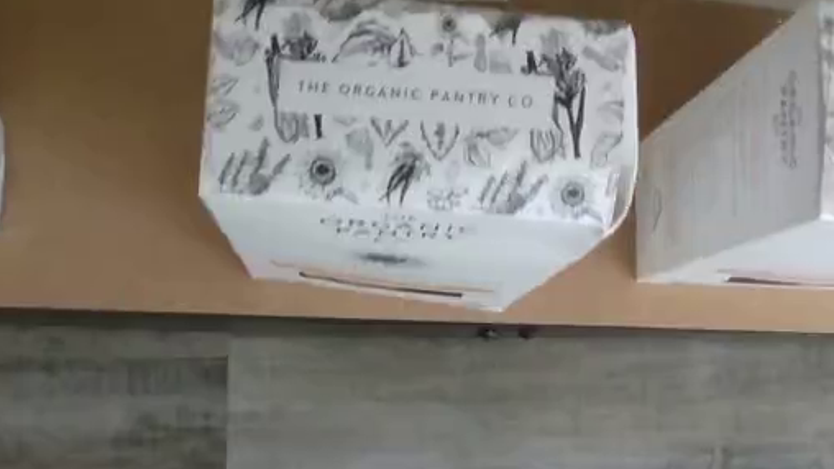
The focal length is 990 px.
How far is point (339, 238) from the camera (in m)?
0.321
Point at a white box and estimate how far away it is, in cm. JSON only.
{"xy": [404, 148], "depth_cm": 27.8}
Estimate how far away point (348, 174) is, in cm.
28.0
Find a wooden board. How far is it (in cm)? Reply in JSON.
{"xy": [84, 43], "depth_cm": 47.1}
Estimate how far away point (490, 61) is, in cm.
27.5
